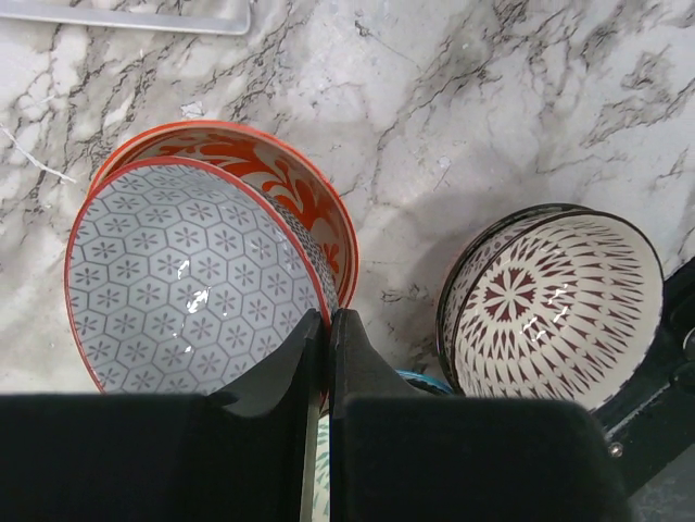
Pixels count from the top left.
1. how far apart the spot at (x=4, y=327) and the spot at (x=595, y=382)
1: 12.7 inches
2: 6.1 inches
1
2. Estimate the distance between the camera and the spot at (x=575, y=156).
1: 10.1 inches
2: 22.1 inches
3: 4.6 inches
1
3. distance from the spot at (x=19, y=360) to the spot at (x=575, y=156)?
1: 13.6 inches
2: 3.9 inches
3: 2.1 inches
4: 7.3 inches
1
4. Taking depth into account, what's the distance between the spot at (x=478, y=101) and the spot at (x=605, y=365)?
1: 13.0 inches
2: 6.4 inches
2
